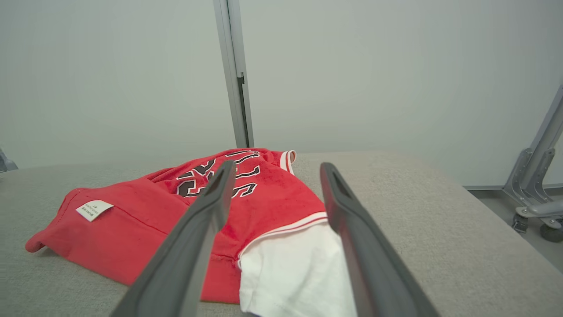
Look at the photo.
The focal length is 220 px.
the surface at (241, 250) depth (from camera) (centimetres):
21.8
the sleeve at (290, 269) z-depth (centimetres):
18.4
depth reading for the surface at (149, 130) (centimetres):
75.0
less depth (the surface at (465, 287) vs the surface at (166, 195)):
surface at (465, 287)
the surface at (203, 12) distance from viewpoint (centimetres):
59.2
